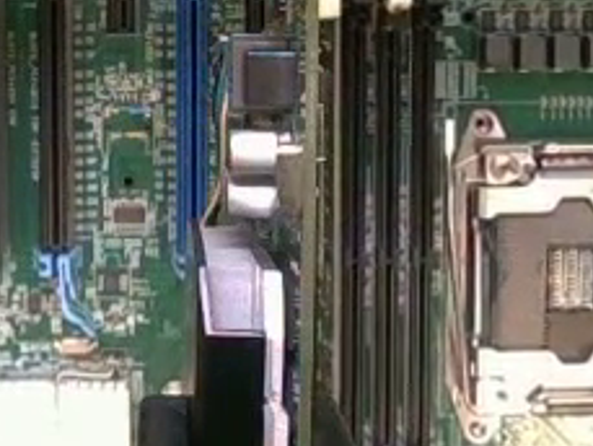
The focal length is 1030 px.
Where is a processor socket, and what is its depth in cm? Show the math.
Location: (576, 234)
Edges: (573, 143), (573, 413)
Size in the image = 413 - 143 = 270 px
Real size: about 8.2 cm
Distance = focal length * real size / size in the image = 1030 * 8.2 / 270 = 31.3 cm
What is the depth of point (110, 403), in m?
0.31
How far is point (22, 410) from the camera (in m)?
0.31
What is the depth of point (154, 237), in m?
0.31
